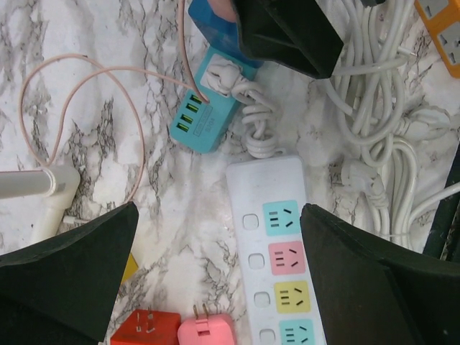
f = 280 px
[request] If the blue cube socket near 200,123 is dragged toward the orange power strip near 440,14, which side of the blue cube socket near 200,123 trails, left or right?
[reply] Left
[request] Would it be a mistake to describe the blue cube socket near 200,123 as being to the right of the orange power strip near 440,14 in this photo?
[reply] Yes
